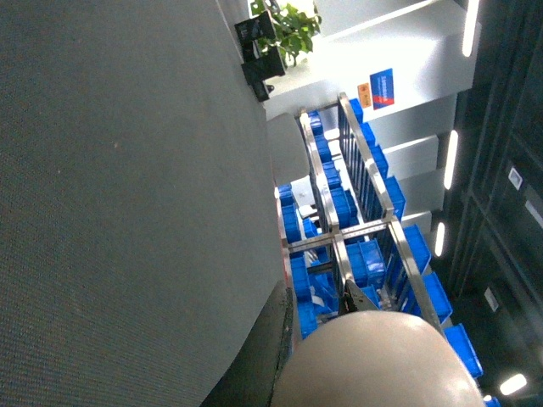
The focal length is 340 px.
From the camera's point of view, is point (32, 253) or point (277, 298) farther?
point (32, 253)

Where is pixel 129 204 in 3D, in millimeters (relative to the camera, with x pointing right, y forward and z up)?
(-136, 307, 8)

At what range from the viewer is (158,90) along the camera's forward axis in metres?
0.440

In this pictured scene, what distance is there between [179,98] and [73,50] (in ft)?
0.742

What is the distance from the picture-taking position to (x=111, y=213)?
280 millimetres

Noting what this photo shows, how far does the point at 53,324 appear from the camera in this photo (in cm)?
20.2

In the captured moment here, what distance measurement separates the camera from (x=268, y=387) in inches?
2.69

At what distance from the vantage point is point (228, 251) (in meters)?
0.548

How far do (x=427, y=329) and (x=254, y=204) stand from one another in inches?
29.41

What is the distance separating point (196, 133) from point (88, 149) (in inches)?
11.06

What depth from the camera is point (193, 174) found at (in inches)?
18.98

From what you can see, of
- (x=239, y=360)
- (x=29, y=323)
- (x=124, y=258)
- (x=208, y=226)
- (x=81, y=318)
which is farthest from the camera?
(x=208, y=226)

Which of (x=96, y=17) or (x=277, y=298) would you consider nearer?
(x=277, y=298)

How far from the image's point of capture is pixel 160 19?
0.517 metres

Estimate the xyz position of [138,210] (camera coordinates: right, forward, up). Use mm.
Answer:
(-132, 319, 2)

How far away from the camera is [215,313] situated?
43.2 cm

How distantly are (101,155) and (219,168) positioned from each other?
1.108 ft

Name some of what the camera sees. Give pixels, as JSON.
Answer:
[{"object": "steel shelf rack", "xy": [339, 238]}]
